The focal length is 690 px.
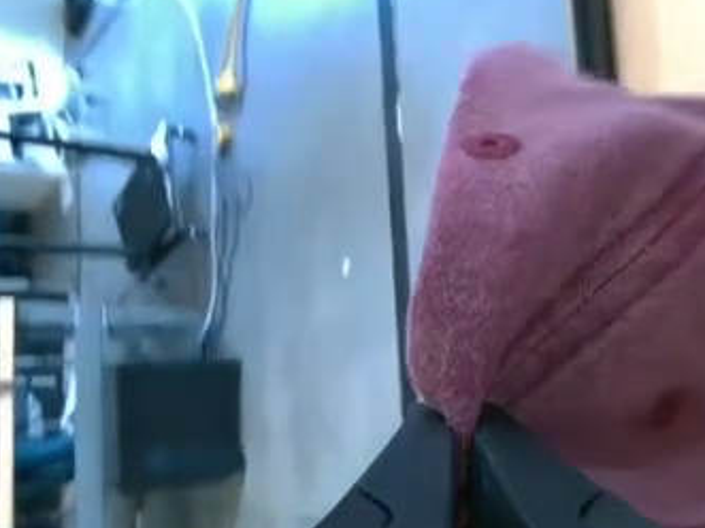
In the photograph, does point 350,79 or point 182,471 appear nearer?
point 350,79

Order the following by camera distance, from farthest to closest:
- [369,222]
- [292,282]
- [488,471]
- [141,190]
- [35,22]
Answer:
[35,22] → [141,190] → [292,282] → [369,222] → [488,471]

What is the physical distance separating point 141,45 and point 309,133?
6.336 ft

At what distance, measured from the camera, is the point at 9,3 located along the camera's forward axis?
14.794 ft

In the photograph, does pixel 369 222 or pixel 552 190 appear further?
pixel 369 222

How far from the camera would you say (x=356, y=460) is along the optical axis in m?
2.18

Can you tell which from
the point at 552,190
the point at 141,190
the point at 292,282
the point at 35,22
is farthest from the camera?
the point at 35,22

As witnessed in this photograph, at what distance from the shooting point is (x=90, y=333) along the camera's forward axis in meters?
2.75

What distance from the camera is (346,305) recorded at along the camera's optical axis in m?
2.25

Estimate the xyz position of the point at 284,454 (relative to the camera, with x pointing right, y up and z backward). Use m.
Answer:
(-0.251, -0.712, -2.548)

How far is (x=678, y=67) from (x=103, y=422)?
260.6 centimetres

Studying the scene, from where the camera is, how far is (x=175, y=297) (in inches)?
132.24

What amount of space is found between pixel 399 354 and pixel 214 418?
112.1 cm

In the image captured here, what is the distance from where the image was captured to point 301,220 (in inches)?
98.10

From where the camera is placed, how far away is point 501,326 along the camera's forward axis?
0.351 feet

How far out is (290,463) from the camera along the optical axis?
2.51 m

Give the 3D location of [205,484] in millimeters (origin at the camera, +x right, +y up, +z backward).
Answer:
(-631, -954, -2958)

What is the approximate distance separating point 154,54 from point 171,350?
1661mm

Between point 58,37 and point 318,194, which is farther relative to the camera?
point 58,37

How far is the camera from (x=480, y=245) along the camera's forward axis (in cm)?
11.0

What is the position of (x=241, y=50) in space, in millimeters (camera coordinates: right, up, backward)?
(-451, 881, -2945)

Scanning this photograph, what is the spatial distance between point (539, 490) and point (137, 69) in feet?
13.93

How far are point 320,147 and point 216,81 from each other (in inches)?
35.55
